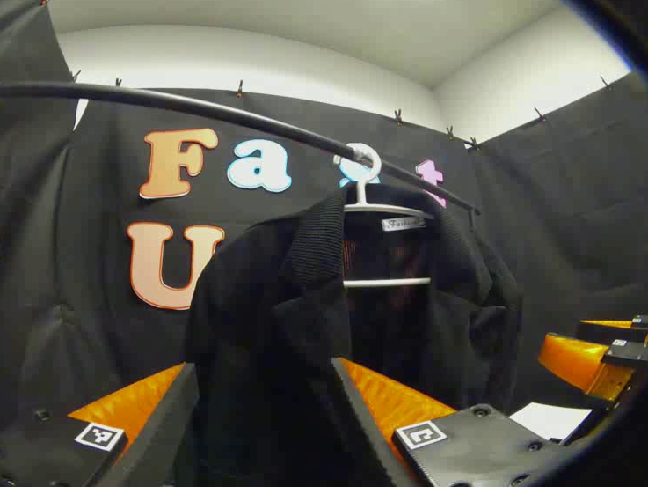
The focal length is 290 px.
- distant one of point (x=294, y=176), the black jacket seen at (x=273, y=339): point (x=294, y=176)
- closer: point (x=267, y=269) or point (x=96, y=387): point (x=267, y=269)
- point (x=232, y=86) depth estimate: 105.0 cm
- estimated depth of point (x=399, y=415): 9.1 cm
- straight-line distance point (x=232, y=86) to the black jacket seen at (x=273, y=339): 125.4 cm
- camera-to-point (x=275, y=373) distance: 26.6 cm
